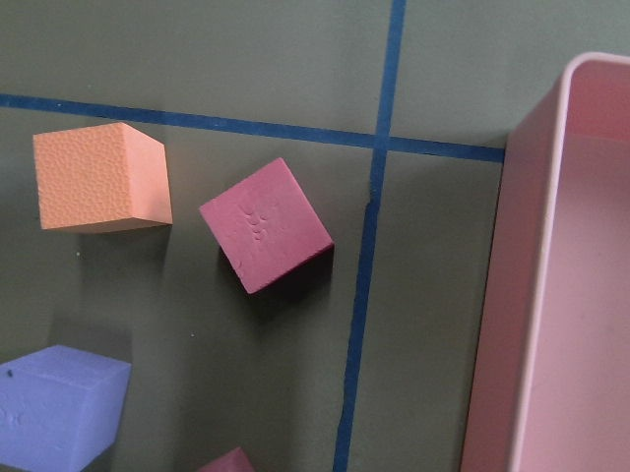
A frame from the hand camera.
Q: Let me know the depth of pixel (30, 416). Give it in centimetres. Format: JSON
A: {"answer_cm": 28.7}
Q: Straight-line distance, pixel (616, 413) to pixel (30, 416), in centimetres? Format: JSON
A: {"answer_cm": 39.1}
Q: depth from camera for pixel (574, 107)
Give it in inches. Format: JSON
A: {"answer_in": 11.1}
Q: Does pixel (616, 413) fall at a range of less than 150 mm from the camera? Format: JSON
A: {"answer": false}
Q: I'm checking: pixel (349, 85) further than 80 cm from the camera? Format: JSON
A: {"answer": false}
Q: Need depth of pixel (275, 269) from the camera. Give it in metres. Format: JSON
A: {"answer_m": 0.276}
